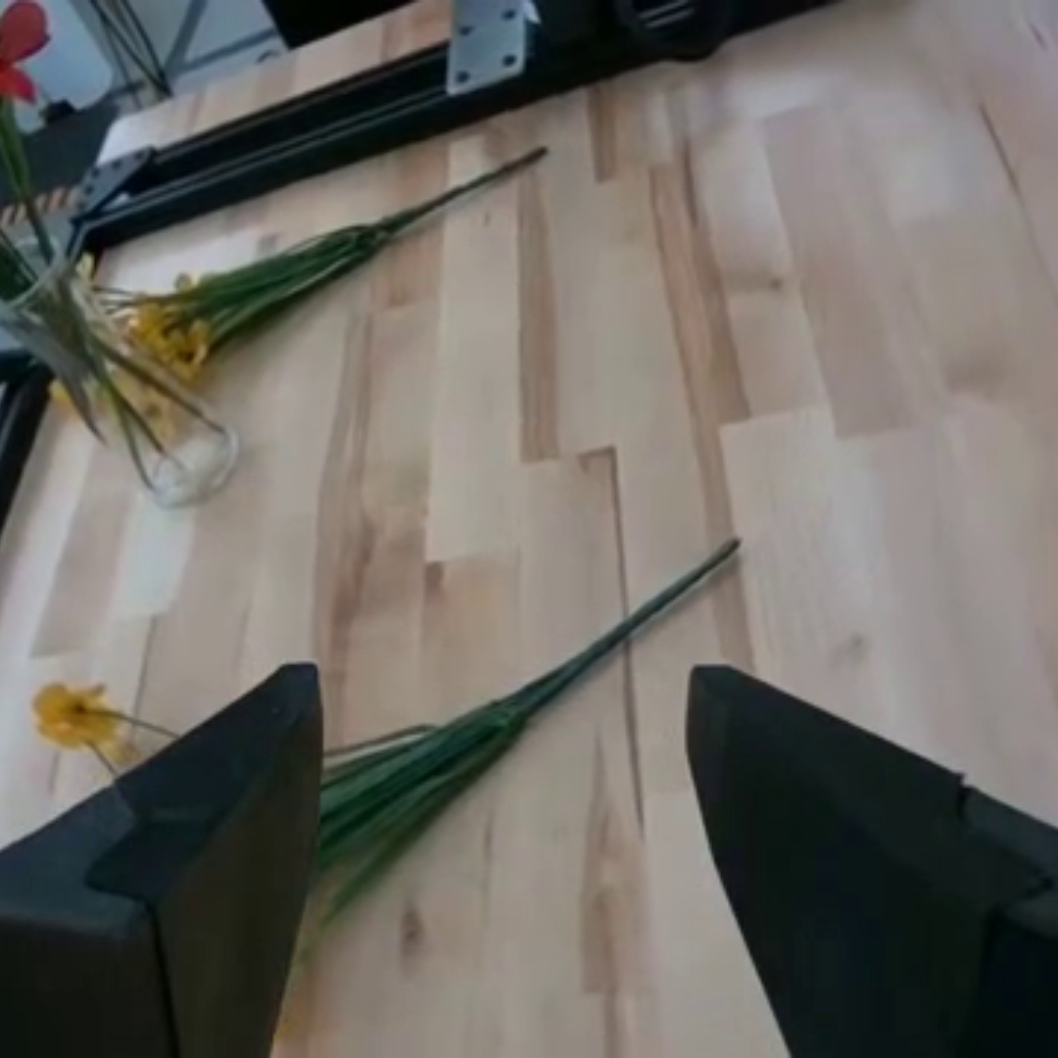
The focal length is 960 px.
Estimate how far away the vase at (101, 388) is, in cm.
47.5
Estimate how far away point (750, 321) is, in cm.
42.2
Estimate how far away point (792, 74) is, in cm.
50.4
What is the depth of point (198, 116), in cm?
72.5
